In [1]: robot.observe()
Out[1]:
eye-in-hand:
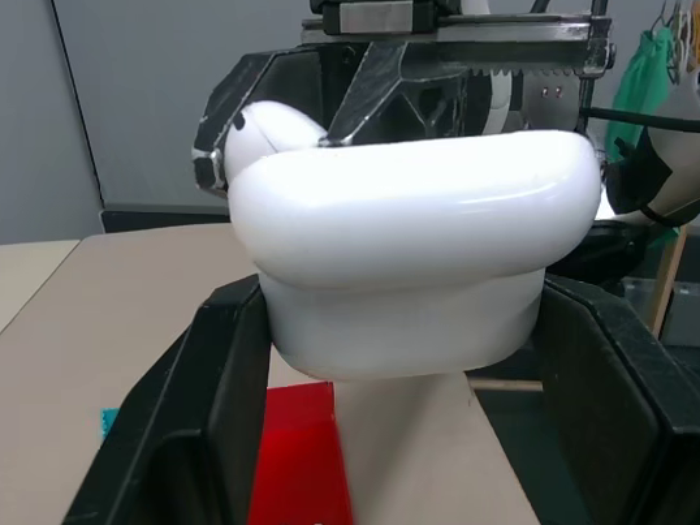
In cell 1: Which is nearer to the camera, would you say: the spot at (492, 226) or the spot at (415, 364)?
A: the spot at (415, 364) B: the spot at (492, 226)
B: the spot at (492, 226)
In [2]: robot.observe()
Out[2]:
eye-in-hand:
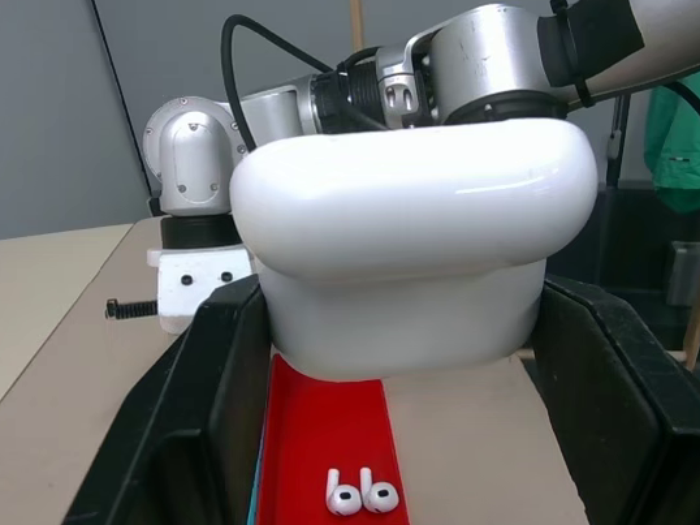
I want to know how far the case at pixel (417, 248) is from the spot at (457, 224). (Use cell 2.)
0.6 cm
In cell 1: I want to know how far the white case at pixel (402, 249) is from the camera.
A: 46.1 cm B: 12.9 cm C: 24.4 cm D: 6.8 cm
D: 6.8 cm
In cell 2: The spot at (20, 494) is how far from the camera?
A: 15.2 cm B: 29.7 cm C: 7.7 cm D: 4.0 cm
B: 29.7 cm
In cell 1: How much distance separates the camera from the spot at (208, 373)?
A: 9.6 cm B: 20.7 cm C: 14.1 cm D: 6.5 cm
D: 6.5 cm
